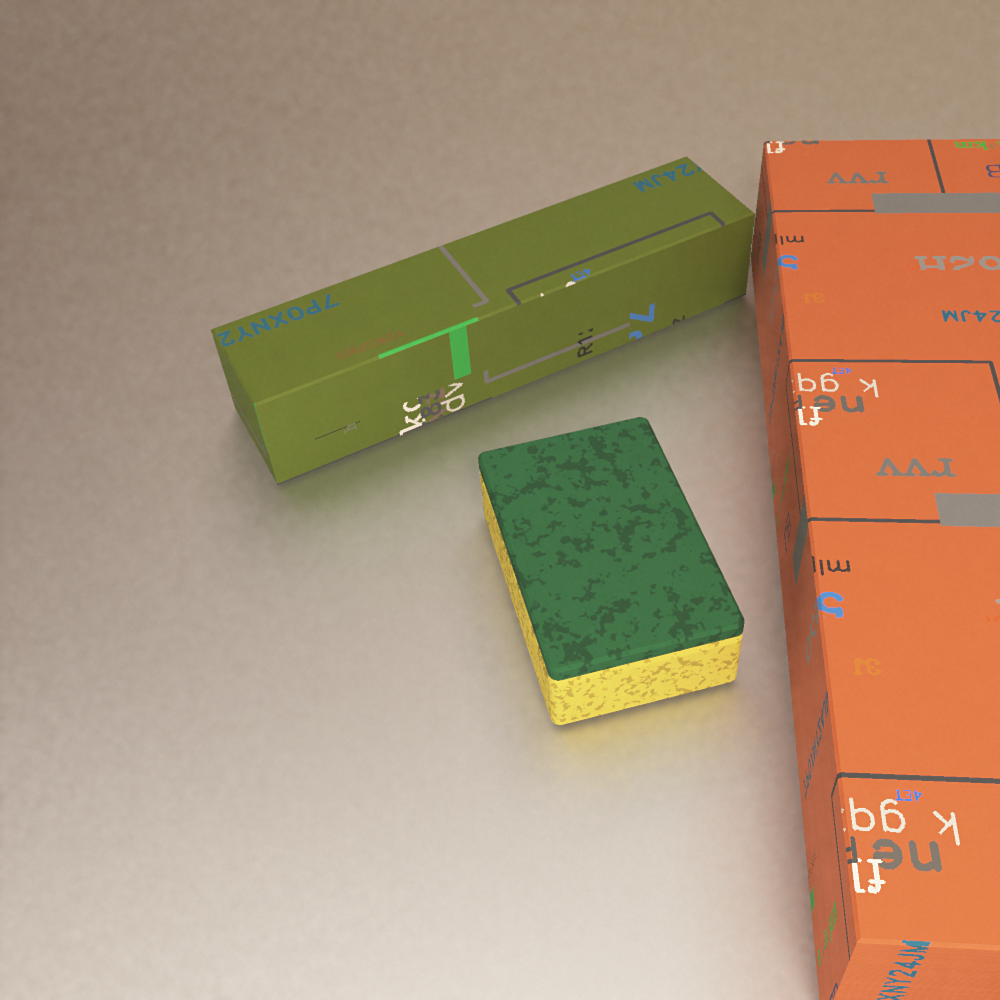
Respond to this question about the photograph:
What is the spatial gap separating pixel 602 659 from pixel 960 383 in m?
0.14

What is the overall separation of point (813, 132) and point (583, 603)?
1.011ft

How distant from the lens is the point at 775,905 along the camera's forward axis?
12.38 inches

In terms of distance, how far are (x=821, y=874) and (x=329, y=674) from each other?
0.508 feet

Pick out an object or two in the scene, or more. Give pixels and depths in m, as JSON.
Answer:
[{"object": "box", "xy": [482, 315], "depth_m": 0.418}]

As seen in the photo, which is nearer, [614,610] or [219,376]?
[614,610]

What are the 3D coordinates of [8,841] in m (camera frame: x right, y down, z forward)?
(-0.138, 0.096, 0.340)

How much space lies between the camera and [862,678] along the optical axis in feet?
0.97

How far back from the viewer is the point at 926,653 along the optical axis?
29.9 centimetres

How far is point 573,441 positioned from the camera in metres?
0.39

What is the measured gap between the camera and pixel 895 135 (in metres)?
0.55

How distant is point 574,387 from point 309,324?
100mm

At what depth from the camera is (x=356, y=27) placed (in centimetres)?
64.3

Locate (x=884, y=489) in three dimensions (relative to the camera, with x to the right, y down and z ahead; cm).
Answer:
(10.6, -0.3, 33.5)

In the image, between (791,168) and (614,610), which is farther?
(791,168)

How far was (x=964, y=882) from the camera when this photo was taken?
0.853ft

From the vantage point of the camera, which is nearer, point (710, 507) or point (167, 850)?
point (167, 850)

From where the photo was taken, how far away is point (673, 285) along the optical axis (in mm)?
453
